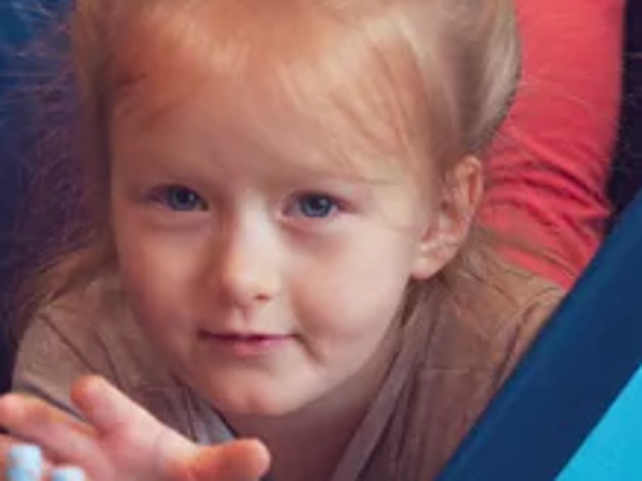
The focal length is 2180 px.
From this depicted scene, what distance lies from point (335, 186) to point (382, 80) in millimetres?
63

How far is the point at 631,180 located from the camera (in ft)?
4.36

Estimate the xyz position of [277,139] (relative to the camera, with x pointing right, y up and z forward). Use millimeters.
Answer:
(-20, 46, 985)

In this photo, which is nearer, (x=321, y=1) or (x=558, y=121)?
(x=321, y=1)

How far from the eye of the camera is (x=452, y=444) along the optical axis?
1.17 meters

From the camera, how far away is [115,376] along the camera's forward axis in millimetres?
1163

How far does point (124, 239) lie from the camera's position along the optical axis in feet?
3.35

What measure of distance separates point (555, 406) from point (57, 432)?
0.77 feet

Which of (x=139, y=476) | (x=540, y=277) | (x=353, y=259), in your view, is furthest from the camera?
(x=540, y=277)

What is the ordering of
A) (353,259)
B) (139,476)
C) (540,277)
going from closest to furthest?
(139,476) → (353,259) → (540,277)

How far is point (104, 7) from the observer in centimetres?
108

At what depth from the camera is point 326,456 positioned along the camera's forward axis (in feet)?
3.92

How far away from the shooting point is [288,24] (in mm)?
1007

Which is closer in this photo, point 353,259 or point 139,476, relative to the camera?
point 139,476

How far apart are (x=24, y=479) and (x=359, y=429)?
466 millimetres

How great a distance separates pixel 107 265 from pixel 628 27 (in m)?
0.46

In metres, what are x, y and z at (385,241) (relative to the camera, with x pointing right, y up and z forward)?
(0.03, 0.00, 1.04)

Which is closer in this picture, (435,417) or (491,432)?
(491,432)

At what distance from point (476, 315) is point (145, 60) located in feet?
0.86

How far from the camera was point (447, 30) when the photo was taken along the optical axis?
1.07 m

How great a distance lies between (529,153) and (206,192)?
37 cm

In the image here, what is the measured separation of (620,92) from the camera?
1.40 metres

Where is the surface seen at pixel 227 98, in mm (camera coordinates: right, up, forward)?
(-43, 65, 991)
